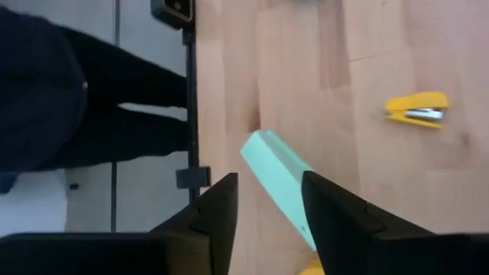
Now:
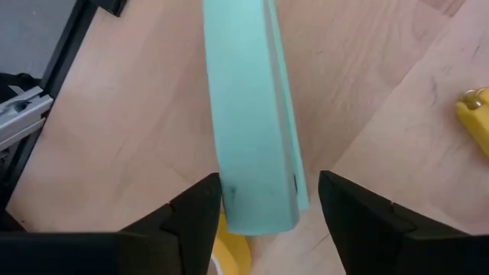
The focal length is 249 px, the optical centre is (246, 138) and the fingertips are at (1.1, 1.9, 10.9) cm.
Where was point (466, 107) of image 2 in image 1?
[388, 115]
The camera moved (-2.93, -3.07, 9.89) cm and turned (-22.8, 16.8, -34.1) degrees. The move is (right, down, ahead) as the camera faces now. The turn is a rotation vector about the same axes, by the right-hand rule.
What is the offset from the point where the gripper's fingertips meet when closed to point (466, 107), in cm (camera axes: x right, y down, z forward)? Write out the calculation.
Match in image 1: (388, 115)
Lens distortion: small
Without the rotation = (388, 115) rotated by (22.8, -16.8, 34.1) degrees = (328, 83)
Parallax in x = 328 - 466 = -138 px
Pixels from centre = 328 - 246 = 82 px
Depth = (focal length * move right - pixels from centre * move ahead) / parallax = (249 * (-2.93) - 82 * 9.89) / (-138) = (-729.57 - 810.98) / (-138) = -1540.55 / (-138) = 11.2 cm
Right of the camera ~ 10.1 cm
Down from the camera ~ -1.4 cm
From the fingertips = (right, down, depth) - fingertips = (10.1, -1.4, 11.2) - (1.1, 1.9, 10.9) = (9.0, -3.3, 0.3) cm
Would closing now pinch that exact spot? no
